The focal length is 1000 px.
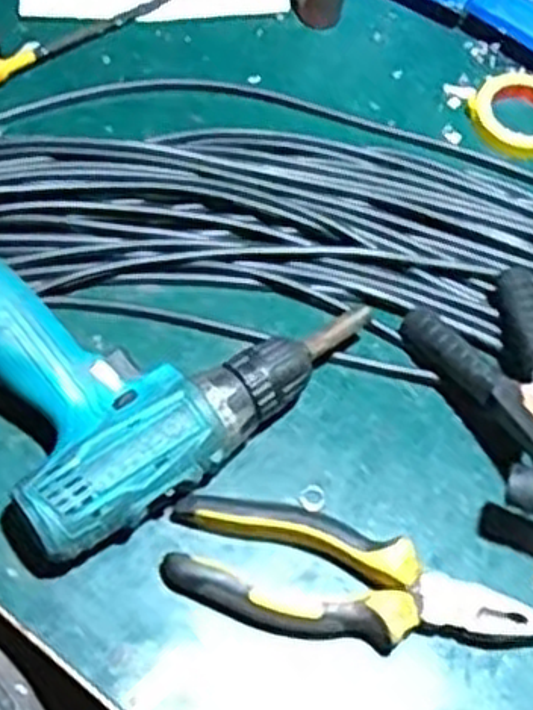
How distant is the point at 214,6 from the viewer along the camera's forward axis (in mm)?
769

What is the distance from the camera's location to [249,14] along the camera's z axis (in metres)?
0.765

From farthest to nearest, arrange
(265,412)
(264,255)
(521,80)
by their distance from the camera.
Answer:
(521,80), (264,255), (265,412)

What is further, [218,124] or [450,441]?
[218,124]

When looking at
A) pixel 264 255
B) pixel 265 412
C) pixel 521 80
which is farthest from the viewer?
pixel 521 80

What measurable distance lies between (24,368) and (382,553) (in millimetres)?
219

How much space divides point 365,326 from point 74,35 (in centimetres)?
31.6

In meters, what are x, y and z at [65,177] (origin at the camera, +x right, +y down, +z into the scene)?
(-0.133, -0.118, 0.651)

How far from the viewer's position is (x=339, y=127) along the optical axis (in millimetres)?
718

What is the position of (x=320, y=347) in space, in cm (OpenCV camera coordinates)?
(3.2, -0.5, 61.1)

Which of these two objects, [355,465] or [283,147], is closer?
[355,465]

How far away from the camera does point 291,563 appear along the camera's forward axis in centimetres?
56.8

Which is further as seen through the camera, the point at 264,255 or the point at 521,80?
the point at 521,80

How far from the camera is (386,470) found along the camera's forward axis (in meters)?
0.603

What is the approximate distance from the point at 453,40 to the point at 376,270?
22.9 centimetres

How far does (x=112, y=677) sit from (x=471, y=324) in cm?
30.1

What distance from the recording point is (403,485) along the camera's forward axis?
60.0 centimetres

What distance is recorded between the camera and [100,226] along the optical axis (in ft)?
2.102

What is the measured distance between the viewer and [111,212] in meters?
0.648

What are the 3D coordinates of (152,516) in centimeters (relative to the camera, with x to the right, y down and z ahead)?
(-6.4, 9.0, 56.2)

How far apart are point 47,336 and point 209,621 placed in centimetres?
17.9

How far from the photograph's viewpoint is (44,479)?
0.519 m

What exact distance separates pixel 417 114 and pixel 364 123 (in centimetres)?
4.7
